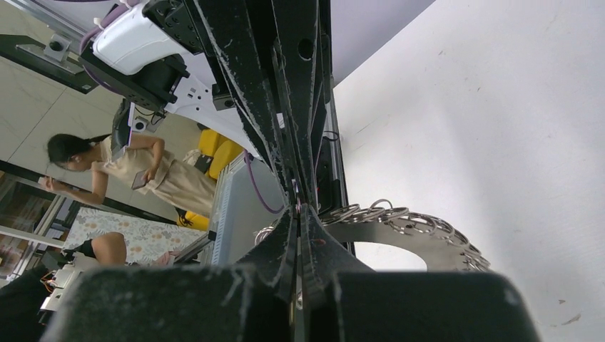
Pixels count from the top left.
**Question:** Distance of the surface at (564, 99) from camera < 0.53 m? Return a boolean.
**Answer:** true

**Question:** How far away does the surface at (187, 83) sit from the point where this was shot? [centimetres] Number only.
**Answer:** 49.1

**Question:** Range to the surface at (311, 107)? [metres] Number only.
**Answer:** 0.151

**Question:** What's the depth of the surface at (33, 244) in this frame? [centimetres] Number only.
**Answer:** 230.3

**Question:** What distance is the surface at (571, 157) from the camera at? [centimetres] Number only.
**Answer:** 33.5

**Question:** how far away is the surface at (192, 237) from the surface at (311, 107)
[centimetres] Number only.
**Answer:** 263.6

